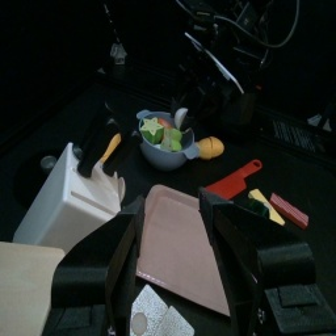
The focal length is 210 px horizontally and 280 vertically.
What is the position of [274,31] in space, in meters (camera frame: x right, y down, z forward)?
(0.390, -0.382, 0.748)

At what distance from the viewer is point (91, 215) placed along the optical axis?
0.205m

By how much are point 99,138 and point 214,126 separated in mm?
477

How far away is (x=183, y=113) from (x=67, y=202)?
28.0 centimetres

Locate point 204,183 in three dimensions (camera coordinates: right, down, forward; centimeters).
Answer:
(8.4, 2.4, 49.1)

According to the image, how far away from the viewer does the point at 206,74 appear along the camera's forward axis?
37.5 cm

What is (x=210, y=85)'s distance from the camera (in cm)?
36.6

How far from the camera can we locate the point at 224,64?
13.62 inches

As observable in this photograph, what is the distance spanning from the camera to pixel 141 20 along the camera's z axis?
0.843 meters

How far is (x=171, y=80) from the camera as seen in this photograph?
0.822m

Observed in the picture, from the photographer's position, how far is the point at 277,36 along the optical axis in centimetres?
75.4

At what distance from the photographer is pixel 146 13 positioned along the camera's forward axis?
2.718 ft

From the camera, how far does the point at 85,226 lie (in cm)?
20.9

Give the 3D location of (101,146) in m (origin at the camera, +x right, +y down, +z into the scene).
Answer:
(-0.069, -0.018, 0.213)
